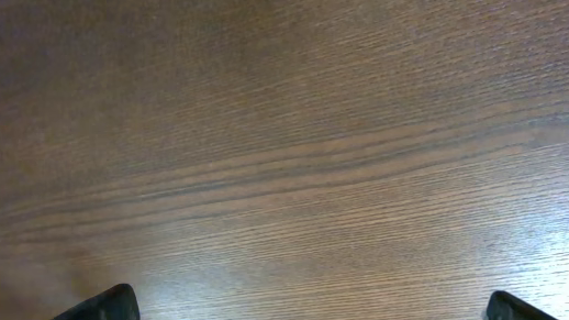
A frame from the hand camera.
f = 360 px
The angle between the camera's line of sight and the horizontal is 70°.
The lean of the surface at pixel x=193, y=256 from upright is 90°.
